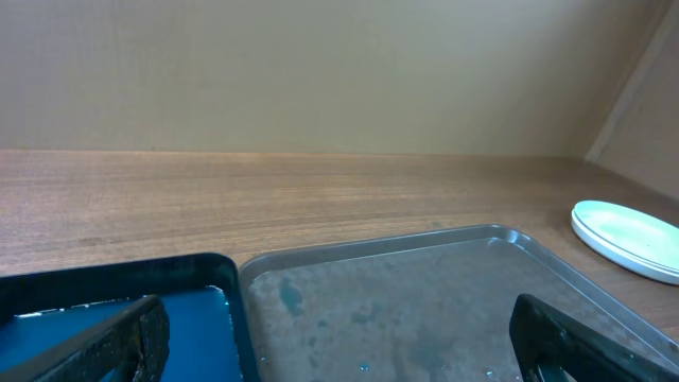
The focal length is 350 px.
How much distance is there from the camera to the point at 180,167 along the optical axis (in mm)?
525

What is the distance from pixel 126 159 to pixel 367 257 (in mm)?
393

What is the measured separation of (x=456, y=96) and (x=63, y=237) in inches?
26.87

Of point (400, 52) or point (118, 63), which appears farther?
point (400, 52)

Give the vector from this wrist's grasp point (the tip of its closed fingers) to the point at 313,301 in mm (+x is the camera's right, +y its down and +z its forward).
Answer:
(-25, 72, 237)

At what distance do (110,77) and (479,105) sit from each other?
679mm

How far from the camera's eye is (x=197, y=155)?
0.566 meters

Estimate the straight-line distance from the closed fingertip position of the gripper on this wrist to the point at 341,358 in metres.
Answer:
0.216

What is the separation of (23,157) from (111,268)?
34.0 cm

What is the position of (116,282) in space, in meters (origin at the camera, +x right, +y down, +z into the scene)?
(-0.186, 0.075, 0.283)

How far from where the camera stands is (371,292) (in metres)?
0.357

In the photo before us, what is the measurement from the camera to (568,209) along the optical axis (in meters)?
0.633

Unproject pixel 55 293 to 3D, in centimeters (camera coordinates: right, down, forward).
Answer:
(-22.3, 8.0, 26.7)

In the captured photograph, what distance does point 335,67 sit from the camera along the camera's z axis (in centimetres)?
58.8

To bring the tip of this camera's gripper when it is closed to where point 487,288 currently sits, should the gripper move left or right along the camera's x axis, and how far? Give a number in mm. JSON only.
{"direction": "right", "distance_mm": 170}

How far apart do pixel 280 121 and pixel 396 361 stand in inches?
17.30

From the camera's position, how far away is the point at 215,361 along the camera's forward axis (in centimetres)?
26.1

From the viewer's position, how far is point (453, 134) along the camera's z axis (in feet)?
2.501

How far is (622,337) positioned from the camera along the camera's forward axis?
1.180ft

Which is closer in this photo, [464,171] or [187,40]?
[187,40]

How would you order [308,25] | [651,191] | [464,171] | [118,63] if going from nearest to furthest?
[118,63] → [308,25] → [464,171] → [651,191]

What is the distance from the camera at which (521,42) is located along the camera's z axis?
2.281ft

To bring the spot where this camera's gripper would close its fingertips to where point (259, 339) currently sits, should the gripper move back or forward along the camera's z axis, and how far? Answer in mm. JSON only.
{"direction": "forward", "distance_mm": 191}

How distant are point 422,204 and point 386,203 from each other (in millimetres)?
62

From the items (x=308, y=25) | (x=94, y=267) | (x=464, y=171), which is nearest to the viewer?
(x=94, y=267)

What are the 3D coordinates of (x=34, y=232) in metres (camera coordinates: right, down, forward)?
(-0.316, 0.043, 0.352)

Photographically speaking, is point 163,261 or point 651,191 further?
point 651,191
